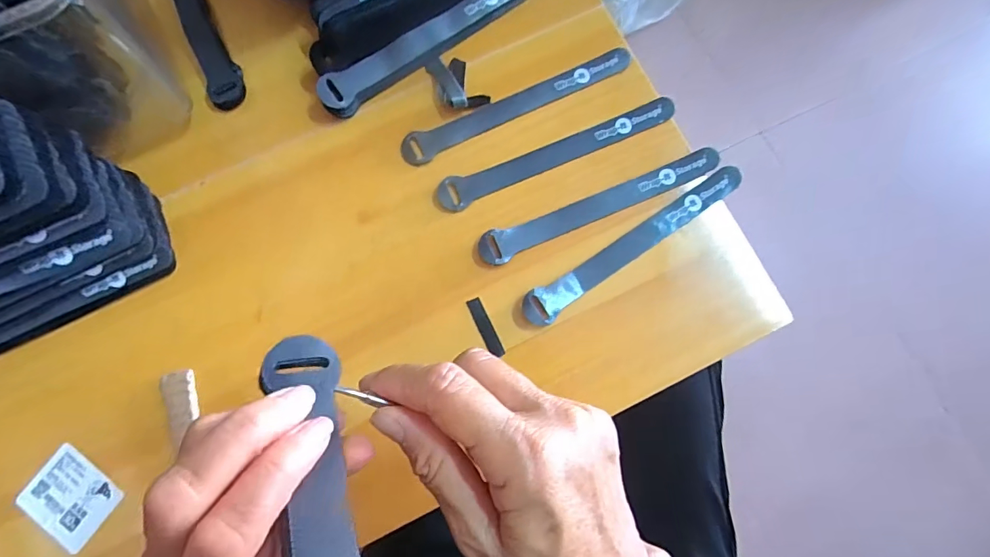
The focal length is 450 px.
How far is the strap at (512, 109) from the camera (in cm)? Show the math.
Edges: (400, 154), (630, 60)
Actual size ~ 20.1 cm
Apparent size = sqrt((630 - 400)**2 + (154 - 60)**2) = 248 px
Depth = focal length * actual size / apparent size = 450 * 20.1 / 248 = 36.5 cm
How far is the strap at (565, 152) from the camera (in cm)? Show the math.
Edges: (435, 201), (674, 110)
Actual size ~ 20.1 cm
Apparent size = sqrt((674 - 435)**2 + (201 - 110)**2) = 256 px
Depth = focal length * actual size / apparent size = 450 * 20.1 / 256 = 35.3 cm
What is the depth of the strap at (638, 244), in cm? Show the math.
Edges: (524, 319), (733, 167)
Actual size ~ 19.5 cm
Apparent size = sqrt((733 - 524)**2 + (319 - 167)**2) = 258 px
Depth = focal length * actual size / apparent size = 450 * 19.5 / 258 = 34.0 cm
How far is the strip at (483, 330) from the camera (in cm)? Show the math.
Edges: (471, 299), (499, 357)
Actual size ~ 4.7 cm
Apparent size = sqrt((499 - 471)**2 + (357 - 299)**2) = 64 px
Depth = focal length * actual size / apparent size = 450 * 4.7 / 64 = 33.0 cm
